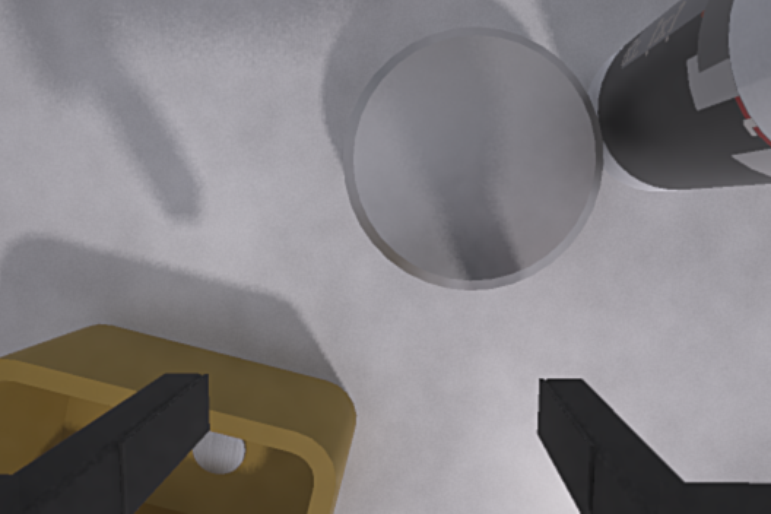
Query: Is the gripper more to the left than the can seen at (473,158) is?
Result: yep
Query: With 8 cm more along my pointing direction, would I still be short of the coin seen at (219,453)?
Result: nope
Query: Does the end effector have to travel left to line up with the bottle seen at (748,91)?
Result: nope
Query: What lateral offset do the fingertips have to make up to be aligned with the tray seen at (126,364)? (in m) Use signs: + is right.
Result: -0.090
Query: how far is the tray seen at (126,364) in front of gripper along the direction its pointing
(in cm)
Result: 3.6
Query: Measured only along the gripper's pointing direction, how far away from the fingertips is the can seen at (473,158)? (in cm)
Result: 2.7
